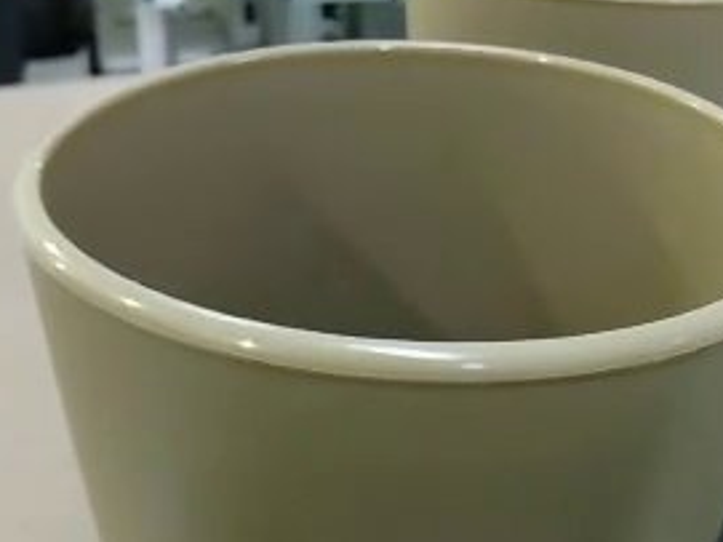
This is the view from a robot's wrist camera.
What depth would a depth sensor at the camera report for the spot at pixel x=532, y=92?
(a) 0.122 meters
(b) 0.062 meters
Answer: a
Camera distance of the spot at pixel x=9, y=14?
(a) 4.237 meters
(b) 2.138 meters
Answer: b
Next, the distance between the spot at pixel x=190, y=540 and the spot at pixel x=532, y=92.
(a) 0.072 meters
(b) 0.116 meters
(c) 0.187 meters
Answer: a
